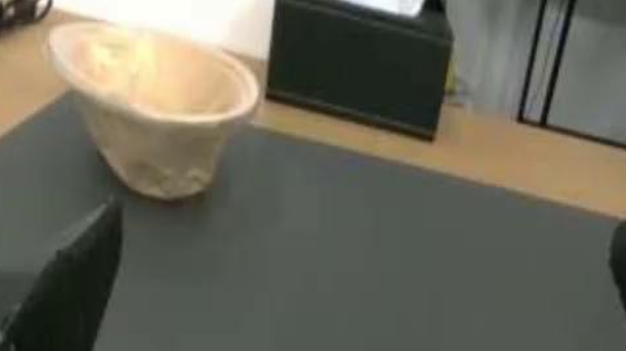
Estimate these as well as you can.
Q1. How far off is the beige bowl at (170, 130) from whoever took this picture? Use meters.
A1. 0.426 m

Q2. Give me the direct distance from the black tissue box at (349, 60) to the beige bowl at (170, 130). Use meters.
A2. 0.327 m

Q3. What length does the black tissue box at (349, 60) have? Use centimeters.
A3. 19.7 cm

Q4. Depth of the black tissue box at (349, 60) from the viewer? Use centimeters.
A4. 70.9 cm

